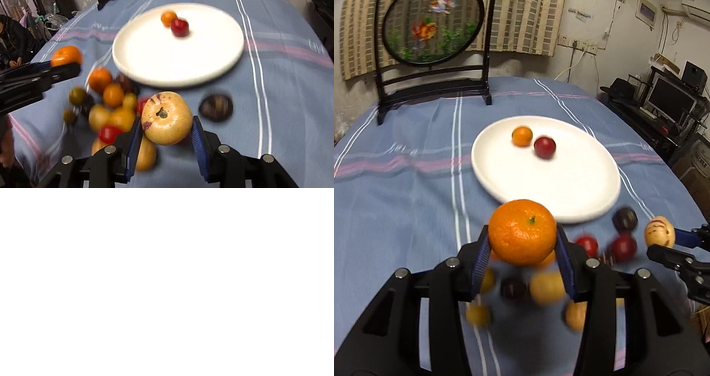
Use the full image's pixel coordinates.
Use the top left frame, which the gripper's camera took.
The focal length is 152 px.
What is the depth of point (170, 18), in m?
0.32
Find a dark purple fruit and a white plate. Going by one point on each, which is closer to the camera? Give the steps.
Dark purple fruit: at (216, 107), depth ≈ 18.2 cm
White plate: at (145, 68), depth ≈ 26.9 cm
Depths: 18.2 < 26.9
Closer to the camera: dark purple fruit
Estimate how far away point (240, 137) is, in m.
0.17
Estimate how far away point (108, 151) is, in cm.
7.1
